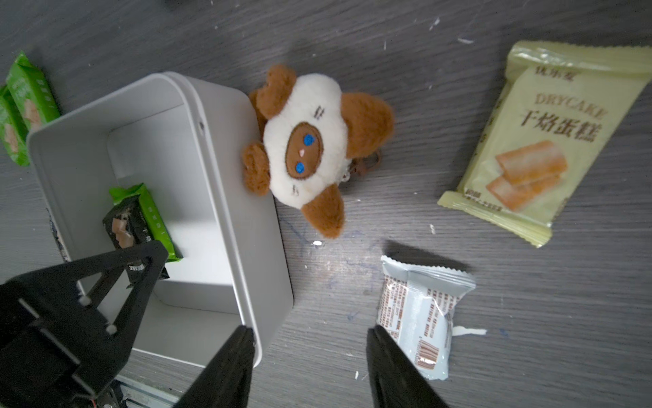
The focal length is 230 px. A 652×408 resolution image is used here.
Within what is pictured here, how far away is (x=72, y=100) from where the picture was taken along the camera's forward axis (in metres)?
0.249

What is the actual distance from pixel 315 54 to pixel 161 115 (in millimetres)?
142

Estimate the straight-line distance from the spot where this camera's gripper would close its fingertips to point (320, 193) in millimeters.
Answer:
68

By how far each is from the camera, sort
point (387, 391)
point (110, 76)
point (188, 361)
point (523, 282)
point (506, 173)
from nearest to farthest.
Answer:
point (387, 391) < point (506, 173) < point (523, 282) < point (188, 361) < point (110, 76)

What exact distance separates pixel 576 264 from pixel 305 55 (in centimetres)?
19.5

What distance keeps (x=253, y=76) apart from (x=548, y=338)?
0.250 metres

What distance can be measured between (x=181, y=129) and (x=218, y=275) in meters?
0.129

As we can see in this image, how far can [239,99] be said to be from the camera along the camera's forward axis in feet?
0.484

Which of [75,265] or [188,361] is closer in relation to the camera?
[75,265]

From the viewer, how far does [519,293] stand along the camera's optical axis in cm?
14.0

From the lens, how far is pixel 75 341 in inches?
4.60

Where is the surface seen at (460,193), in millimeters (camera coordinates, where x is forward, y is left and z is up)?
(126, -80, 6)

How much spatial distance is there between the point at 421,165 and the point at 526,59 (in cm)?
6.2

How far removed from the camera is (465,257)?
0.145m

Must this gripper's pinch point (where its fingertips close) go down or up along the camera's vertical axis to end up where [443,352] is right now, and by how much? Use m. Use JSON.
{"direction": "down", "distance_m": 0.039}

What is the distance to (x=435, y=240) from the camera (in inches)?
5.87

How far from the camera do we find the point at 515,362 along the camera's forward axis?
15.0 centimetres

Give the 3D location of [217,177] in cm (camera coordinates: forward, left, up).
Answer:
(12.3, 5.4, 1.4)

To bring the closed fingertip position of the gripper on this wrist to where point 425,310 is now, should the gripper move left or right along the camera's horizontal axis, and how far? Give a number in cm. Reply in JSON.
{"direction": "right", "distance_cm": 6.9}

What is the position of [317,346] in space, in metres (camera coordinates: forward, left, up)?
(0.209, -0.001, -0.121)

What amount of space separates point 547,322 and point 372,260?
107 millimetres

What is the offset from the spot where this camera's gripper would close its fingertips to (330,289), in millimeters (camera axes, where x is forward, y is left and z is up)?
(92, -11, -14)

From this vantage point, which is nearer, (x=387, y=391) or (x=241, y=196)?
(x=387, y=391)

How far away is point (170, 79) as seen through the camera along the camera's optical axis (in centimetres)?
11.5

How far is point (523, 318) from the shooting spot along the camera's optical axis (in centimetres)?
14.2

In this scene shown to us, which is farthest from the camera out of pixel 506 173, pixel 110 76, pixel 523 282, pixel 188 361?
pixel 110 76

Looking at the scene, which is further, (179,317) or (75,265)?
(179,317)
